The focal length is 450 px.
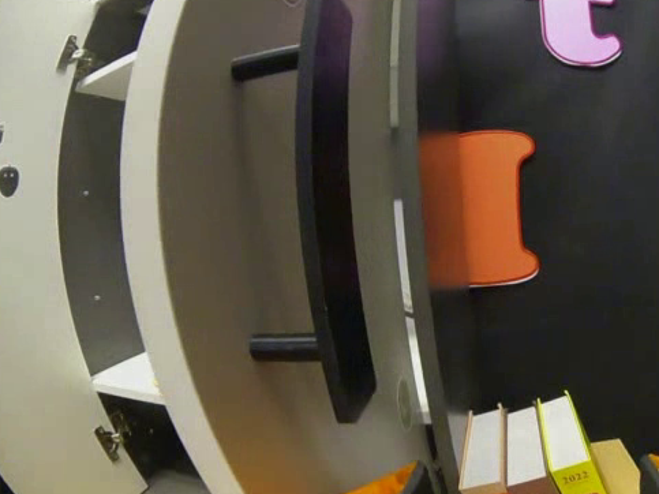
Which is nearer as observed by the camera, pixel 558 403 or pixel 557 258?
pixel 558 403

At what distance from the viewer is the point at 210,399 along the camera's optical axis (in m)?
0.12

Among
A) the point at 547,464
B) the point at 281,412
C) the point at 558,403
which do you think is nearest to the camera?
the point at 281,412

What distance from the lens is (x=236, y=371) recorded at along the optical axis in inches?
5.20

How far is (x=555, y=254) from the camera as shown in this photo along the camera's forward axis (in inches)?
27.60

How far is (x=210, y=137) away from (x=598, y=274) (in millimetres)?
752

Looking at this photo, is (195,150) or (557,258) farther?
(557,258)

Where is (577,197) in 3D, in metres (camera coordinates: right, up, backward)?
(0.434, 0.107, -0.677)

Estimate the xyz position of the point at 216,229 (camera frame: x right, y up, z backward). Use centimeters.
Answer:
(-3.6, 0.6, -13.2)

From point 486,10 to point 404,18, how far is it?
1.852 ft

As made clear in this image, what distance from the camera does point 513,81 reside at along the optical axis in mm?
708

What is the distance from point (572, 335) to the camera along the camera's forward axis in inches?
27.43

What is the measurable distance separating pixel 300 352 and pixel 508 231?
68.6cm

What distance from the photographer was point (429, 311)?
32.8 centimetres

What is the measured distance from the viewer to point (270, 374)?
0.15 m

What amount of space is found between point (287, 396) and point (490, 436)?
35.3cm

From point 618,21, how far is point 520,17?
206 millimetres

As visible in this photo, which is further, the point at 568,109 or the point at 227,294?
the point at 568,109

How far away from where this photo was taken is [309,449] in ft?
0.54

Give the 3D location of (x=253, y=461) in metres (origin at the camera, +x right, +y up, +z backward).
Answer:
(-0.032, -0.075, -0.126)

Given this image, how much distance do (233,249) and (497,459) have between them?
36.2 cm

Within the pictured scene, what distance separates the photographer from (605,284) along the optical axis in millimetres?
664

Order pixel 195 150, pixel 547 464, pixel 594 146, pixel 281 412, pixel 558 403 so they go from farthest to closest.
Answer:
1. pixel 594 146
2. pixel 558 403
3. pixel 547 464
4. pixel 281 412
5. pixel 195 150
